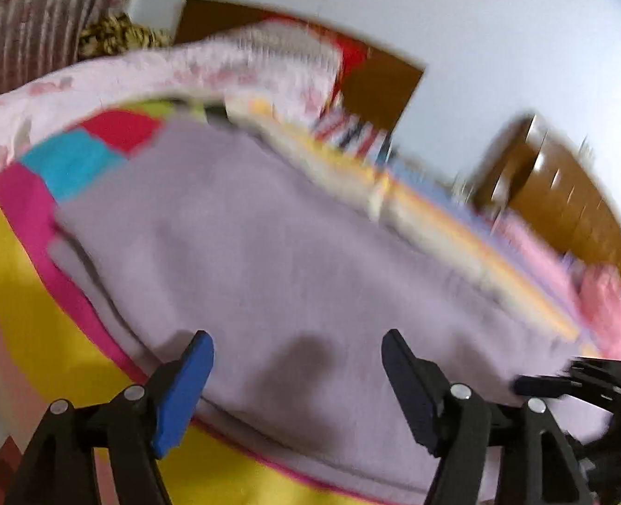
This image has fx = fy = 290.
In three-dimensional space, how far apart are pixel (367,152) and pixel (86,347)? Report lengths in cm. No need to be exact.
116

In three-dimensional space, how far apart are pixel (183,189) and the pants at (281,255)? Report lengths in cm. No need to be exact.
7

In three-dimensional space, how far apart are pixel (371,404) and pixel (155,164)? Report lengths in cm. No need to be exact.
19

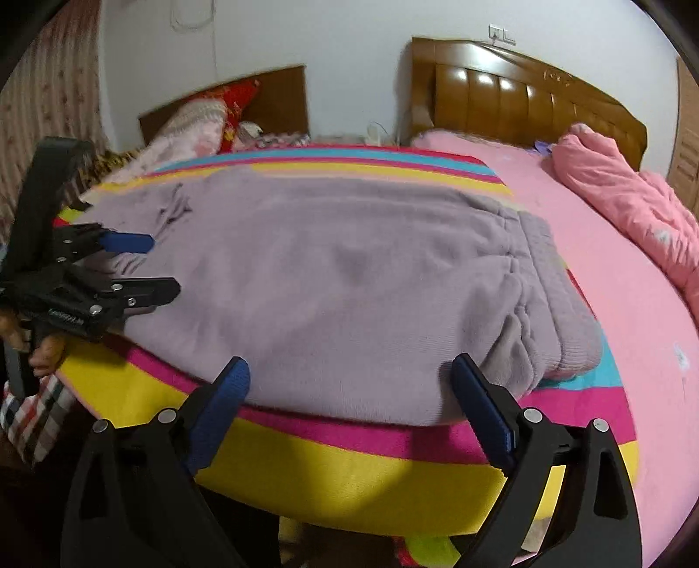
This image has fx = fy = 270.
In three-dimensional space, how far apart are the pants at (332,280) and pixel (156,445)? Report lengths in cm. No need to be exact.
12

In three-dimensional space, how far apart are the gathered elastic waistband at (564,315) and pixel (212,275)? Report lengths in cm. No need to be exact.
22

In three-dimensional space, how far apart are pixel (506,309) and pixel (547,287)? Report lengths in cm. No need to be exact.
5

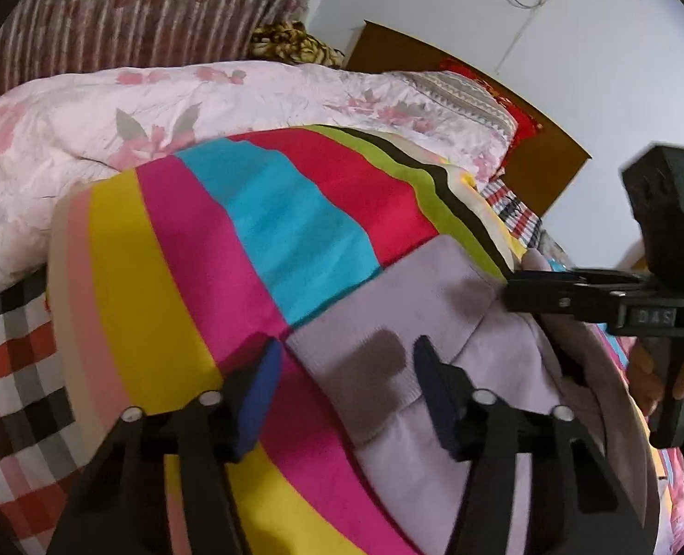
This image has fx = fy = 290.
In three-dimensional space, how far apart are the pants at (443,301) and the striped blanket at (175,264)? Report lengths in cm. No need to be exact.
15

In three-dimensional space, how far apart are pixel (323,167) and pixel (459,115)? Report lengths in cm. No need to be exact.
98

In three-dimensional space, how far apart are pixel (518,396) and pixel (192,210)? Report lengths in cm. No need to be exact.
21

